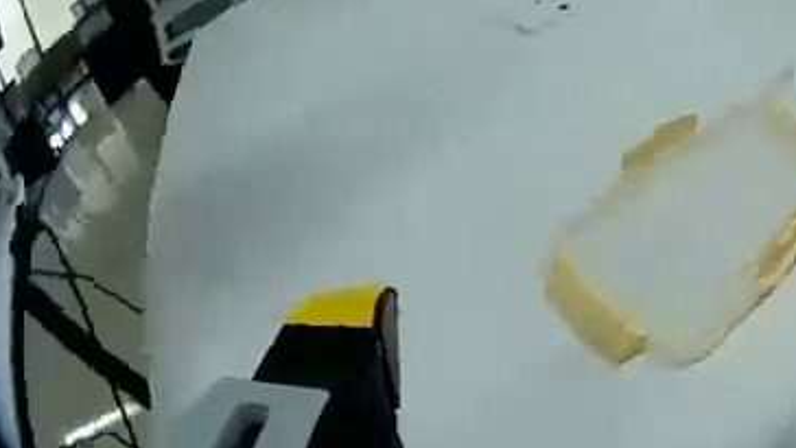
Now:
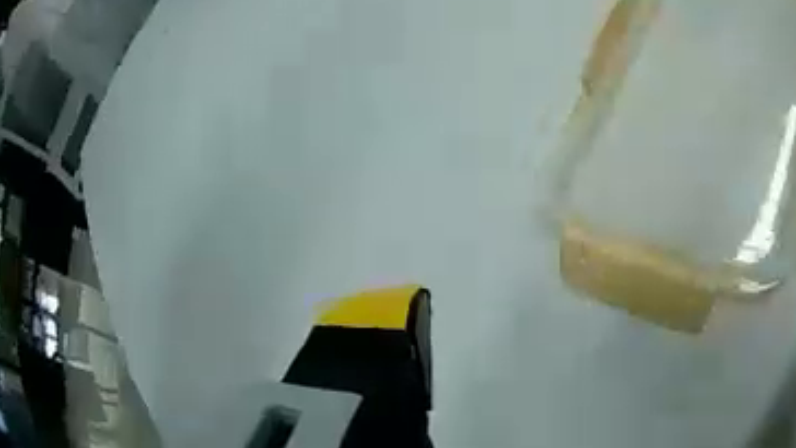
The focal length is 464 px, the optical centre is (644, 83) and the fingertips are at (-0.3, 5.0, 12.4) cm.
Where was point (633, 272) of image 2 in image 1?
[592, 304]
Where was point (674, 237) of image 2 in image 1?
[634, 294]
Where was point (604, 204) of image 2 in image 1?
[595, 254]
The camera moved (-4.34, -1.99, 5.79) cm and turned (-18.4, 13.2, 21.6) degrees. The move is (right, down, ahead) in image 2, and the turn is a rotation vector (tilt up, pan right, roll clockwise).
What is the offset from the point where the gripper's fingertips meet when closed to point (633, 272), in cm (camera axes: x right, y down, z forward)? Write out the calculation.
Same point in image 1: (592, 304)
Lens distortion: too large to triangulate
Estimated depth ≈ 17.1 cm
Right of the camera ≈ -0.5 cm
Down from the camera ≈ 7.4 cm
From the fingertips = (right, down, depth) - fingertips = (-0.5, 7.4, 17.1) - (-0.3, 5.0, 12.4) = (-0.2, 2.4, 4.7) cm
Between the fingers? no
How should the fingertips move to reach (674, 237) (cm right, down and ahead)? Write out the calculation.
Same point in image 1: (634, 294)
Lens distortion: small
Corrected for the turn = (634, 294) rotated by (18.4, -13.2, -21.6) degrees = (579, 146)
Shift in x = 579 - 674 = -95 px
Pixels from centre = 579 - 644 = -65 px
Depth = (focal length × move right - pixels from centre × move ahead) / shift = (464 × (-4.34) - (-65) × 5.79) / (-95) = (-2013.76 - (-376.35)) / (-95) = -1637.41 / (-95) = 17.2 cm
Right of the camera ≈ 1.1 cm
Down from the camera ≈ 6.0 cm
From the fingertips = (right, down, depth) - fingertips = (1.1, 6.0, 17.2) - (-0.3, 5.0, 12.4) = (1.4, 1.0, 4.8) cm
Between the fingers? no
